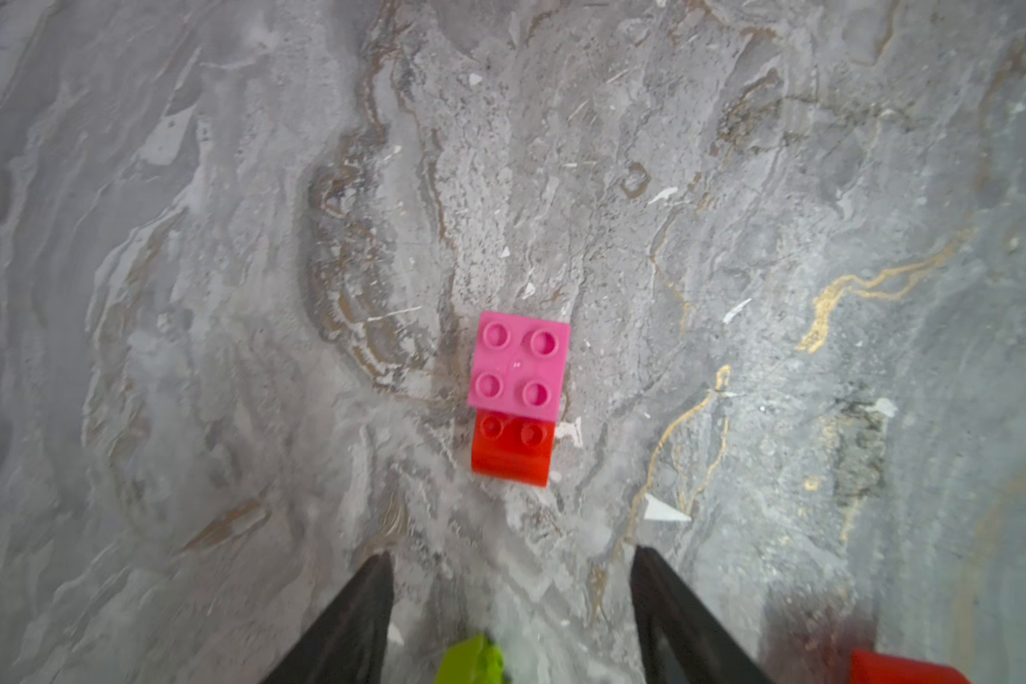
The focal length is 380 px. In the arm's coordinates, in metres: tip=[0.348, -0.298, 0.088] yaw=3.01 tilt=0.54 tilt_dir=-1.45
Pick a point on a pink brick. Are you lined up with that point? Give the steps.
Pink brick: at (518, 361)
Spot straight below the gripper: (537, 486)
Offset right in the picture ≈ -0.002 m
Offset up in the picture ≈ 0.049 m
Picture right, in the arm's axes = (cos(yaw), sin(yaw)) = (cos(3.01), sin(3.01)) = (-0.991, 0.131)
Picture up, in the arm's axes = (-sin(yaw), cos(yaw)) = (-0.131, -0.991)
Move = offset right × picture right + offset up × picture up = -0.002 × (-0.991, 0.131) + 0.049 × (-0.131, -0.991) = (-0.004, -0.049) m
Goal = tip + move = (0.348, -0.298) + (-0.004, -0.049) = (0.344, -0.347) m
Length of the move = √((-0.004)² + (-0.049)²) = 0.049 m
Lined up (within 0.02 m)? 0.049 ≥ 0.02, so no
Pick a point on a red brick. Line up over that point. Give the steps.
Red brick: at (513, 454)
Spot straight below the gripper: (537, 486)
Offset right in the picture ≈ -0.006 m
Offset up in the picture ≈ 0.017 m
Picture right, in the arm's axes = (cos(yaw), sin(yaw)) = (cos(3.01), sin(3.01)) = (-0.991, 0.131)
Picture up, in the arm's axes = (-sin(yaw), cos(yaw)) = (-0.131, -0.991)
Move = offset right × picture right + offset up × picture up = -0.006 × (-0.991, 0.131) + 0.017 × (-0.131, -0.991) = (0.004, -0.018) m
Goal = tip + move = (0.348, -0.298) + (0.004, -0.018) = (0.352, -0.316) m
Length of the move = √(0.004² + (-0.018)²) = 0.018 m
Lined up before the move (within 0.02 m)? 0.018 < 0.02, so yes
